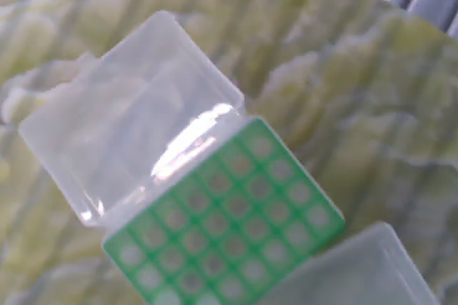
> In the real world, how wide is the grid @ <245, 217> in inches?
3.2 in or so.
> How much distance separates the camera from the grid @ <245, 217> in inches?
Roughly 13.0 in.
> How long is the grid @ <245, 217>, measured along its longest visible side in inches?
It's about 4.7 in long.
